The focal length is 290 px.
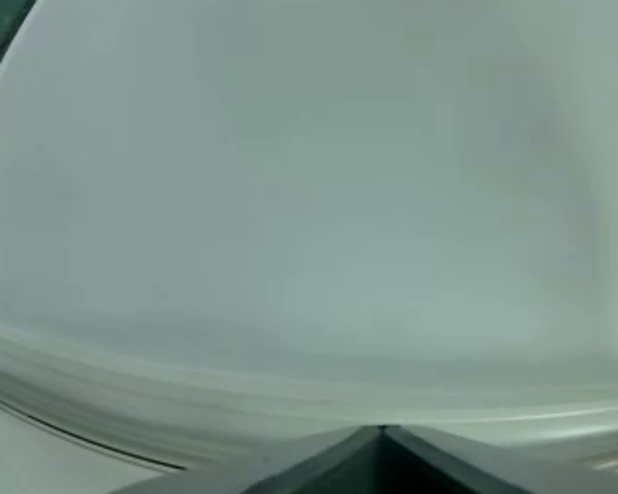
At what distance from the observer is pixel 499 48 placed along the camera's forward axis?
14.53 inches

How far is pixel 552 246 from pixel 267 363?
1.268 feet

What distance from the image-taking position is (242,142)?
1.237ft

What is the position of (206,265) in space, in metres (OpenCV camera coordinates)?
(-0.120, 0.021, 0.352)

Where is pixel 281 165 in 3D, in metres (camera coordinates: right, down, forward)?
(-0.035, -0.099, 0.364)

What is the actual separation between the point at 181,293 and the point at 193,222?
0.085 m

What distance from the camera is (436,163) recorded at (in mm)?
342

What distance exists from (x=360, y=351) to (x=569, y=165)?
398 mm

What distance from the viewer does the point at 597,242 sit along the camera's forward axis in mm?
295

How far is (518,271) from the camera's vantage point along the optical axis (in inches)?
11.97

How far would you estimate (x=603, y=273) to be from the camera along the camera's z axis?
0.286 meters

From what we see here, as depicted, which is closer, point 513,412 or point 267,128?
point 513,412

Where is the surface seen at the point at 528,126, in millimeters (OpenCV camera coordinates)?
(302, -184, 338)

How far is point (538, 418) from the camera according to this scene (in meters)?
0.258

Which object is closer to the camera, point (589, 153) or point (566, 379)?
point (566, 379)

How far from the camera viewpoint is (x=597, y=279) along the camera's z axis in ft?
0.937

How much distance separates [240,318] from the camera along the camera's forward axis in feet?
1.100

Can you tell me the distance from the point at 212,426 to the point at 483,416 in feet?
1.044

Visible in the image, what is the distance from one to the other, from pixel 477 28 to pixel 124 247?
0.613 metres

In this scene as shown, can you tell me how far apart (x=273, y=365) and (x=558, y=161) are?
1.536ft

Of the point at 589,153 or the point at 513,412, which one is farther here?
the point at 589,153
